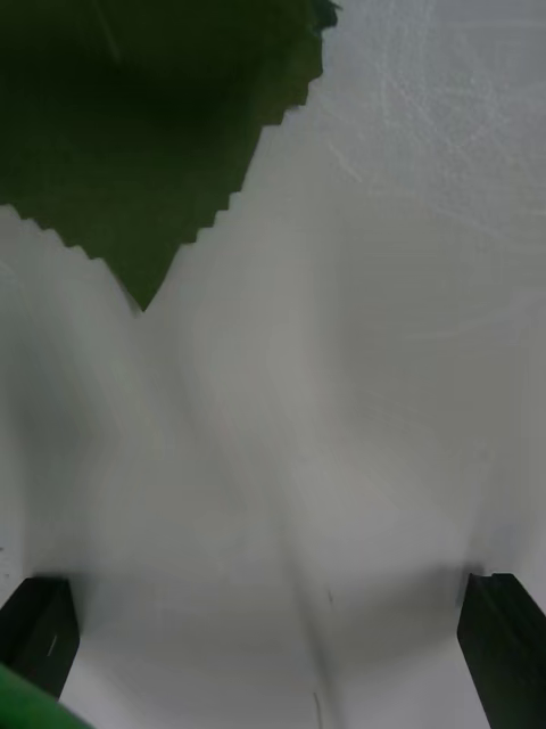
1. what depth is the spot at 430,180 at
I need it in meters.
Its depth is about 0.078m.
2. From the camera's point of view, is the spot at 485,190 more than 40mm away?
Yes
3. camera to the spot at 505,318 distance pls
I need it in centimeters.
It's about 8.6cm away.
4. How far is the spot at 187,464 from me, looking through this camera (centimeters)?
Somewhere near 9.2cm.
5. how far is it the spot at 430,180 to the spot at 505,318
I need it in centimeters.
3.0cm
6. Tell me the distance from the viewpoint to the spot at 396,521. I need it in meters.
Looks like 0.099m.
